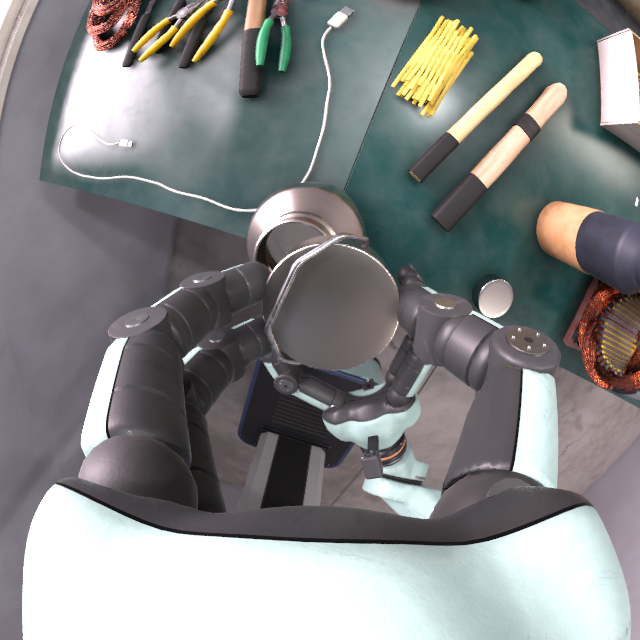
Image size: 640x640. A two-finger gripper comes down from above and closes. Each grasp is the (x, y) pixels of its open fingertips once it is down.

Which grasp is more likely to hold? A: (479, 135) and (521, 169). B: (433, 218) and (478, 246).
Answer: A

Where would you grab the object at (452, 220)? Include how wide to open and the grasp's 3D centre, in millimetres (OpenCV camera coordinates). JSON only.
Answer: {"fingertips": [[494, 131], [519, 161]], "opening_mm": 47, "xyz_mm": [218, -202, 263]}

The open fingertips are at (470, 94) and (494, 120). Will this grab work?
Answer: Yes

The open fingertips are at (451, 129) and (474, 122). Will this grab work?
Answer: No

